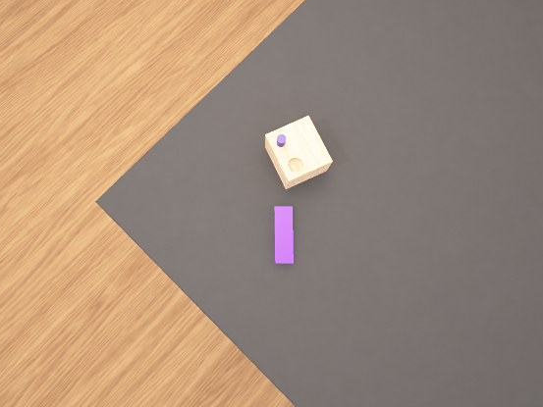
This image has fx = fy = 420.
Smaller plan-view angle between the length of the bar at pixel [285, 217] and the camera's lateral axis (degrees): 90 deg
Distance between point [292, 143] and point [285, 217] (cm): 10.1 cm
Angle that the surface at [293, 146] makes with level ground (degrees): 0 deg
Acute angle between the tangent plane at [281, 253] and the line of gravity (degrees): 90 deg
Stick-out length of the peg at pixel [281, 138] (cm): 1.8 cm
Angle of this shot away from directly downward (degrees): 10 deg
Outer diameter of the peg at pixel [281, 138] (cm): 1.2 cm
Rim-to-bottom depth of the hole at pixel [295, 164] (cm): 0.8 cm
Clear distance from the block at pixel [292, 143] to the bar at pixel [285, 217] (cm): 2.5 cm
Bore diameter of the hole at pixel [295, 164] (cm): 2.0 cm
